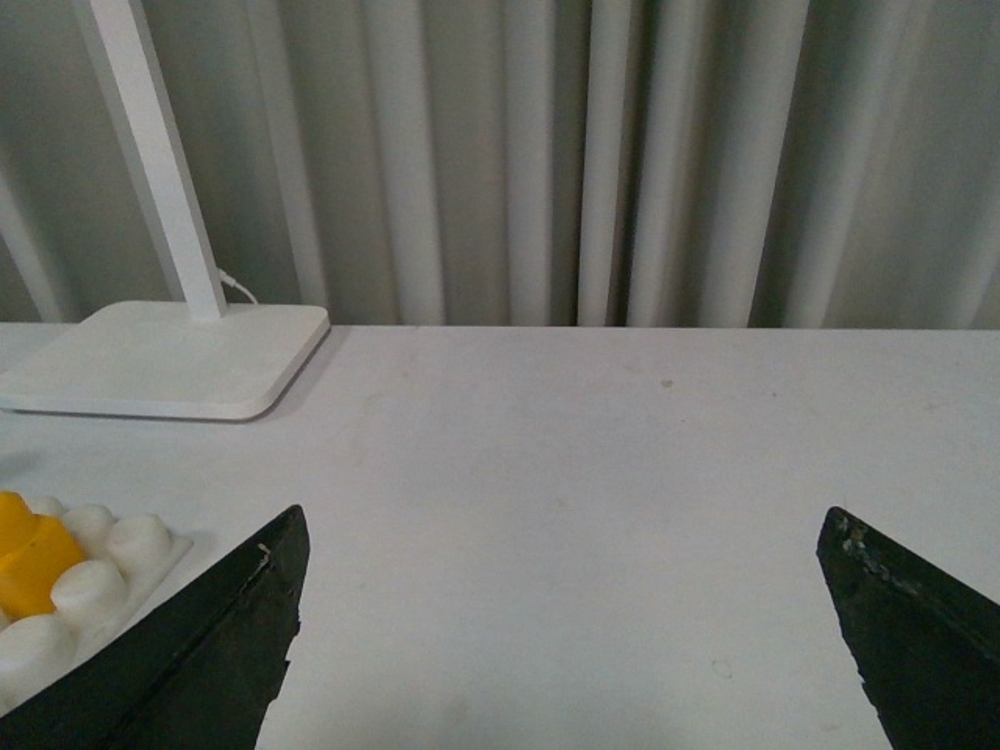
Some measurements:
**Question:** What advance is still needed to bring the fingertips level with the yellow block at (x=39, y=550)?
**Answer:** 12.0 centimeters

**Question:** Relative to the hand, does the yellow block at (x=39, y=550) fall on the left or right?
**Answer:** Left

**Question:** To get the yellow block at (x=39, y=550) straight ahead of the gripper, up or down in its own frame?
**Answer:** Down

